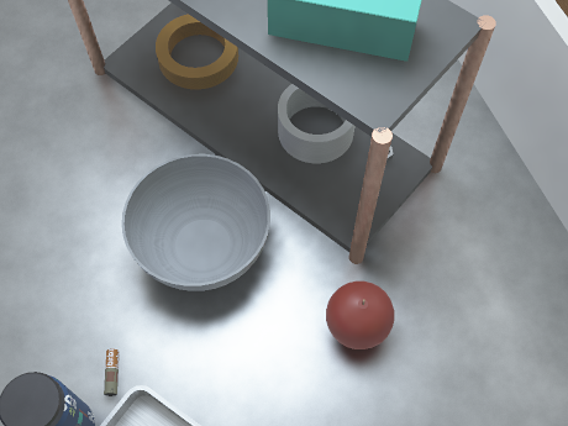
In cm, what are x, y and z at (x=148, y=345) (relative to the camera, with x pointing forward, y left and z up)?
(80.0, 15.4, -15.0)

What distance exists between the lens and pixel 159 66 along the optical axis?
959 millimetres

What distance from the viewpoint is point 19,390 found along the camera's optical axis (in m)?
0.65

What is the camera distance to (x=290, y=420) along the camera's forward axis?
0.76 metres

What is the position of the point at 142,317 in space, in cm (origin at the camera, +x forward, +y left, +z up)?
(81.6, 16.3, -12.1)

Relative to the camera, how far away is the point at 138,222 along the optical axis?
829 millimetres

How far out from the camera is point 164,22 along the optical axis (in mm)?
1005

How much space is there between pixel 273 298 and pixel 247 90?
0.952 ft

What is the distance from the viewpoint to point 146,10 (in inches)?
40.65

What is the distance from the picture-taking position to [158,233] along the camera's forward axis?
85.1 centimetres

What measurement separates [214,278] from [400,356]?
231 mm

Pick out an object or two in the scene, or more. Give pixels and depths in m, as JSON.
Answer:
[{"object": "battery", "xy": [111, 373], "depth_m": 0.771}, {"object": "jar", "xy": [46, 414], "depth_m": 0.642}]

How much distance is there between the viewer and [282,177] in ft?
2.92
